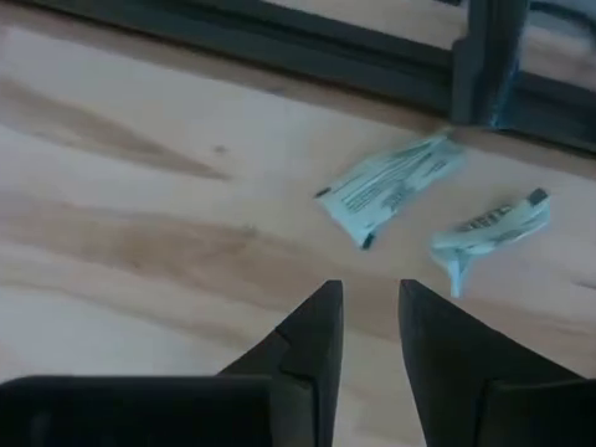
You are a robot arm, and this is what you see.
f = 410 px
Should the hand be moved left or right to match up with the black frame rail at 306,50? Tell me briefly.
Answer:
Left, judging by the image.
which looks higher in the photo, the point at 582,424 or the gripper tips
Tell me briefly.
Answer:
In the photo, the gripper tips appear higher than the point at 582,424.
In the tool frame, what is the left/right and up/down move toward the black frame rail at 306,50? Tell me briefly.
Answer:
The gripper should go 21 mm left and 64 mm up.
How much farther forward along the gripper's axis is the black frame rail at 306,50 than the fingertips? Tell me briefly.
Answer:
Roughly 73 mm.
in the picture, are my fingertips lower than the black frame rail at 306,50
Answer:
Yes.
